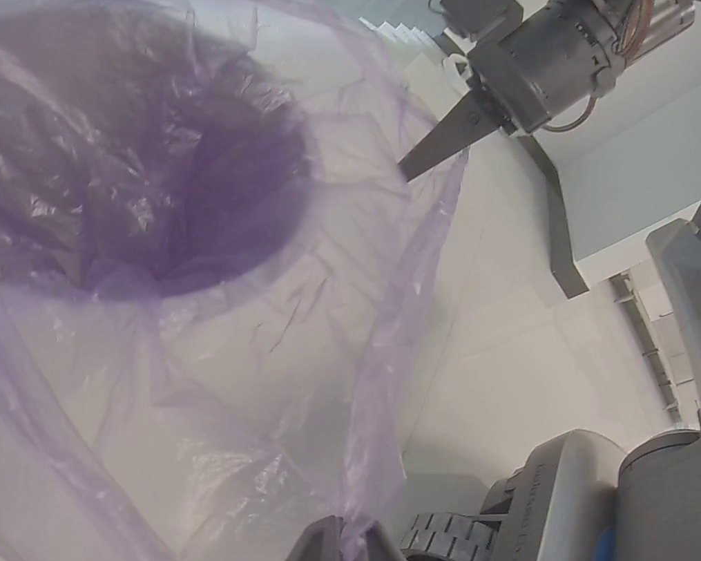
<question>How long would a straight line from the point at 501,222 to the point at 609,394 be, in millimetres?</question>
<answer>755 mm</answer>
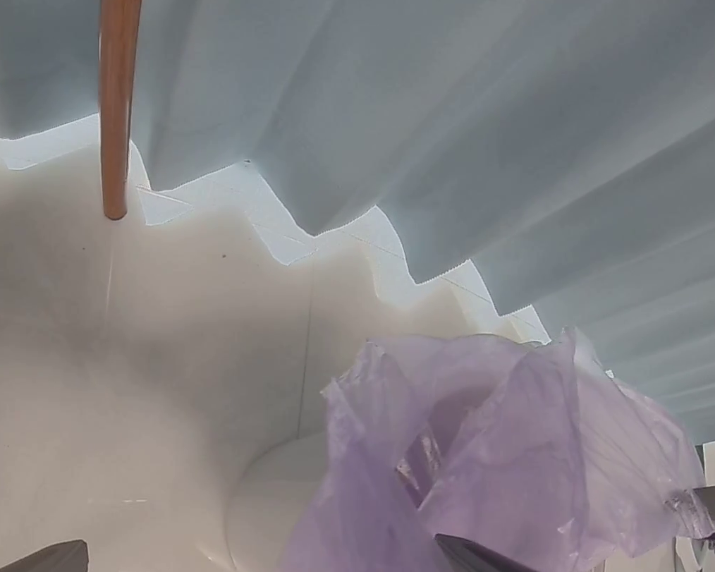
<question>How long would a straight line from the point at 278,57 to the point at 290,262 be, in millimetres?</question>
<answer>246 mm</answer>
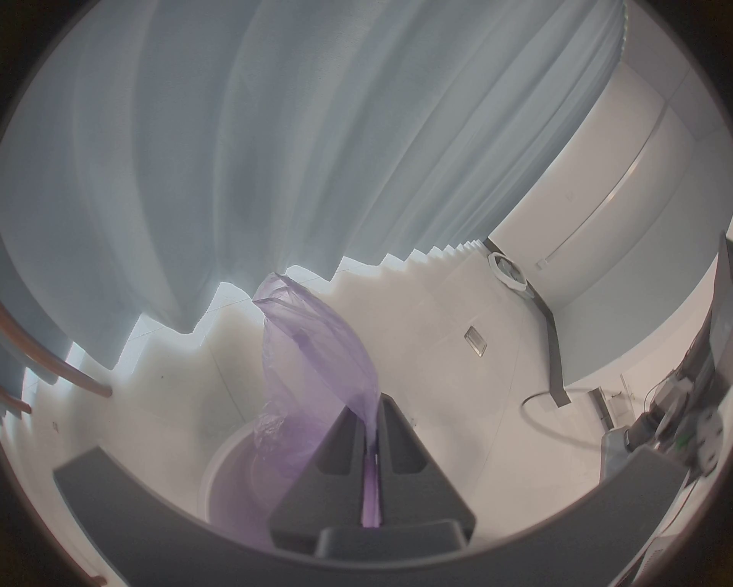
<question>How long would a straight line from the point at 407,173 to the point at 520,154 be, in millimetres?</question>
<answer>717 mm</answer>
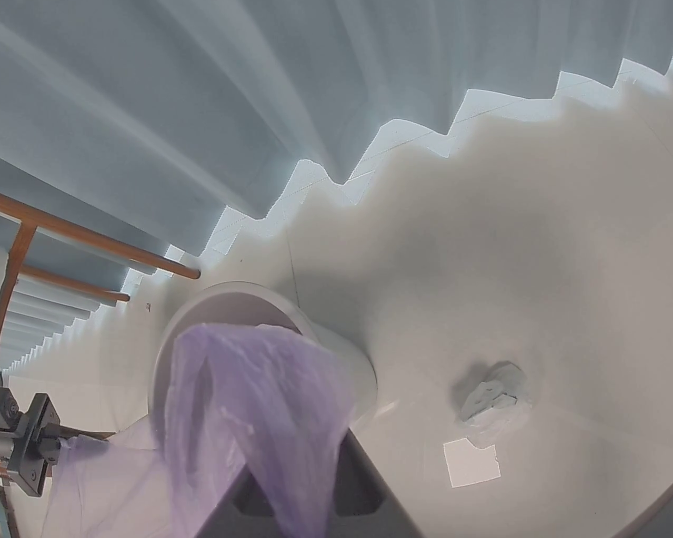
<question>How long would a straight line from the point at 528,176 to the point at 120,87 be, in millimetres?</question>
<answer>631 mm</answer>
